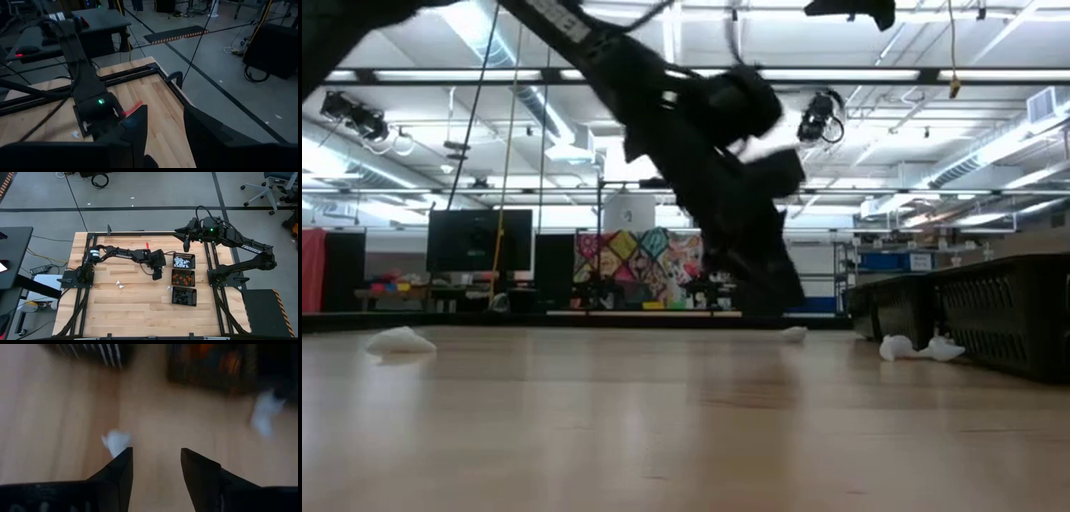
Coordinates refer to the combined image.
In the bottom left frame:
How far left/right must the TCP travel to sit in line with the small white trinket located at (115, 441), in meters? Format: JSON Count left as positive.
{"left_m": 0.041}
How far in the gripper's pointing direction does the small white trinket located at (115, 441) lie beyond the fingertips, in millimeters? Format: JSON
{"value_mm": 28}
